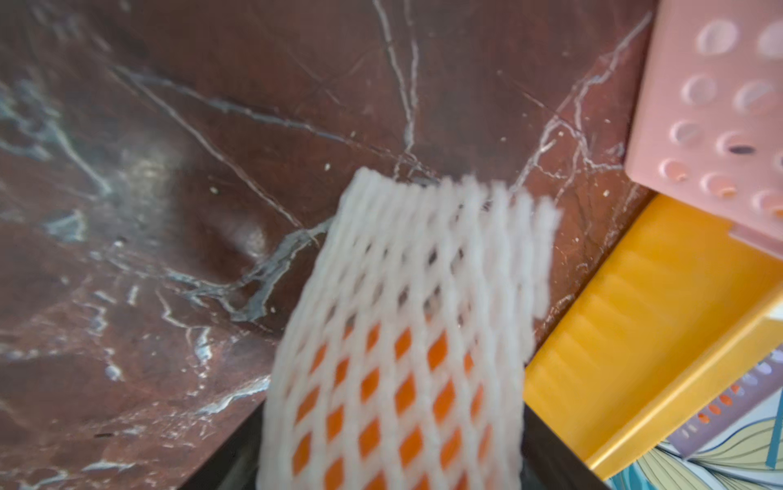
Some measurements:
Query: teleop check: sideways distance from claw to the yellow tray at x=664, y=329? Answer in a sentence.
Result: The left/right gap between the gripper fingers and the yellow tray measures 13.8 centimeters right.
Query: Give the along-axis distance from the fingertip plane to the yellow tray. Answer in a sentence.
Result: The along-axis distance from the fingertips to the yellow tray works out to 4.2 centimeters.
